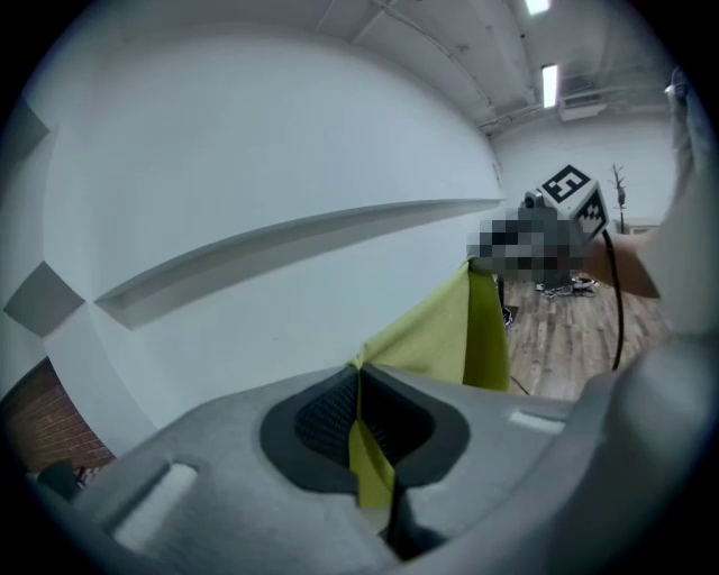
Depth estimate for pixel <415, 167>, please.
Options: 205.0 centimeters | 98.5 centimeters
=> 98.5 centimeters
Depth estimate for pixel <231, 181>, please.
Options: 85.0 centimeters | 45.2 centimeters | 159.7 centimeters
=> 45.2 centimeters
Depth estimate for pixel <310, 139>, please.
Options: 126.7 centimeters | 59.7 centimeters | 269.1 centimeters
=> 59.7 centimeters
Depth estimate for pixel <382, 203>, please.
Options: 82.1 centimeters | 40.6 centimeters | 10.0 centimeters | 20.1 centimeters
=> 82.1 centimeters
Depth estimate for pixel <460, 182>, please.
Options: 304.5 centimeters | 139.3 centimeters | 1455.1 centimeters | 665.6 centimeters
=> 139.3 centimeters
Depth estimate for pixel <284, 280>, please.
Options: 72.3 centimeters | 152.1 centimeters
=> 72.3 centimeters
